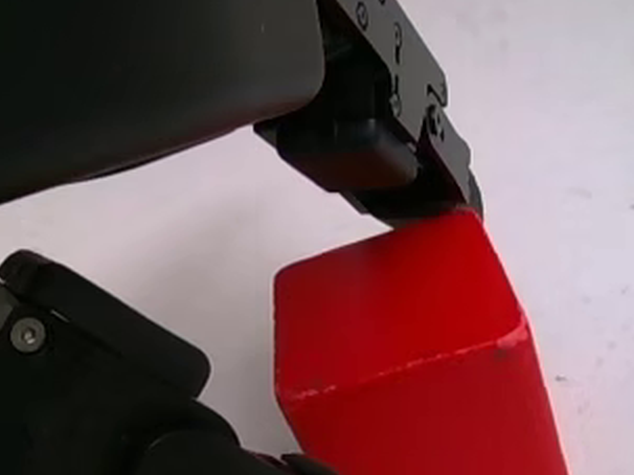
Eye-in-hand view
[request] Camera distance of the point at (626,402) (cm)?
[reply] about 17.8 centimeters
[request] Can you see whether the point at (84,413) or the point at (578,111) is farther from the camera?
[reply] the point at (578,111)
[request] what is distance of the point at (538,126) to the camera
(Unit: cm)
[reply] about 27.6 centimeters
[request] The point at (237,312) is less than 12 centimeters from camera, true? (yes/no)
[reply] no
[request] In this picture, how far from the camera is the point at (574,333) (cm)?
[reply] about 20.0 centimeters
[request] Along the viewing direction, how far away is the point at (107,394) (cm)?
[reply] about 8.7 centimeters
